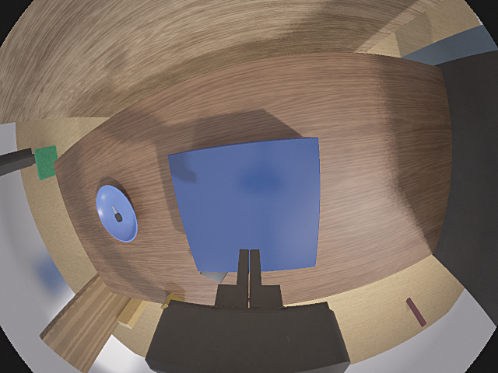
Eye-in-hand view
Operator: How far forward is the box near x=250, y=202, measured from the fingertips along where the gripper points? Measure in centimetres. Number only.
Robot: 8.6
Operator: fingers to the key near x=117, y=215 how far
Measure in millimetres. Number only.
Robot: 363
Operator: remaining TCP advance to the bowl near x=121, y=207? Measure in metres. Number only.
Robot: 0.178
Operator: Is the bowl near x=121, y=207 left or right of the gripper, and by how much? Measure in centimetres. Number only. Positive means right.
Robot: -28.9
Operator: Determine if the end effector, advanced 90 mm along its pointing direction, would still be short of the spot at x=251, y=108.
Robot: yes
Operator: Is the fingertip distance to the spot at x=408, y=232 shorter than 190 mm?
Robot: no
